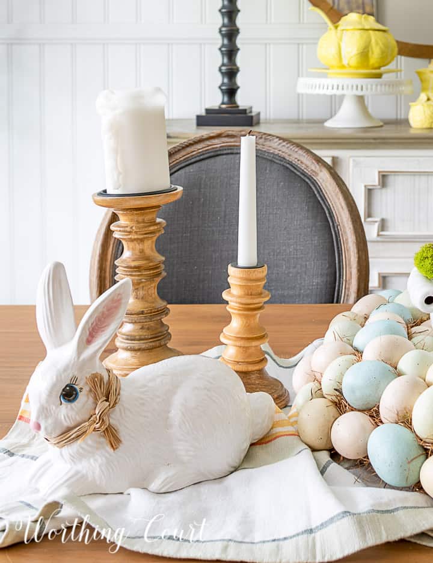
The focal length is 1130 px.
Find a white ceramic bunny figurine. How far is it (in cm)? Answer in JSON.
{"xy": [143, 414], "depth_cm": 113.3}
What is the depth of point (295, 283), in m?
2.09
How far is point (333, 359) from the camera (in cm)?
124.5
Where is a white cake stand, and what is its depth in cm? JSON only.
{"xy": [354, 97], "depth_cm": 315.4}
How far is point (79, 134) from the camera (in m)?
3.63
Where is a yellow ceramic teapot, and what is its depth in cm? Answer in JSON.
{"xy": [356, 44], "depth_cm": 303.7}
